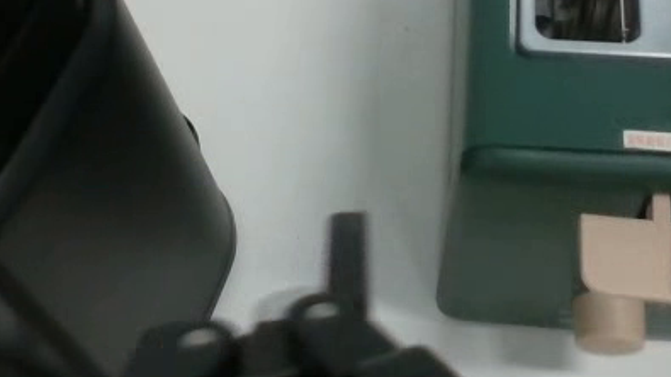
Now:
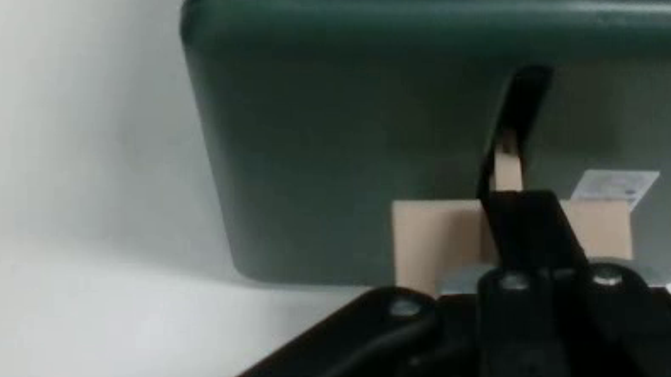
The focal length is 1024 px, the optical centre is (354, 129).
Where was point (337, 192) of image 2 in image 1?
[526, 260]
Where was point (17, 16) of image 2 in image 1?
[283, 126]
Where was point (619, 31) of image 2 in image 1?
out of view
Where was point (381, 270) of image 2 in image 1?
[539, 314]
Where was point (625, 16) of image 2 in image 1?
out of view
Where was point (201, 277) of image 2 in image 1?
[412, 314]
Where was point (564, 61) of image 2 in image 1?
out of view
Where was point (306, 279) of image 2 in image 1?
[487, 319]
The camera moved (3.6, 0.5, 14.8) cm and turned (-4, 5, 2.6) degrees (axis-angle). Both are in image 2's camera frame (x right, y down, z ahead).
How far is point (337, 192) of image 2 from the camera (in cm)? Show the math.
Same point in image 1: (526, 260)
Lens distortion: small
Without the rotation = (526, 260) rotated by (4, -5, -2.6) degrees = (438, 181)
Disparity in x = 438 - 337 = 101 px
Pixels from centre = 438 - 354 = 84 px
Depth = (focal length * move right - pixels from centre * move ahead) / disparity = (1024 * 3.6 - 84 * 14.8) / 101 = (3686.4 - 1243.2) / 101 = 2443.2 / 101 = 24.2 cm
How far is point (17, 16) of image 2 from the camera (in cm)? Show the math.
Same point in image 1: (283, 126)
Lens distortion: small
Without the rotation = (283, 126) rotated by (4, -5, -2.6) degrees = (190, 59)
Disparity in x = 190 - 17 = 173 px
Pixels from centre = 190 - 354 = -164 px
Depth = (focal length * move right - pixels from centre * move ahead) / disparity = (1024 * 3.6 - (-164) * 14.8) / 173 = (3686.4 - (-2427.2)) / 173 = 6113.6 / 173 = 35.3 cm
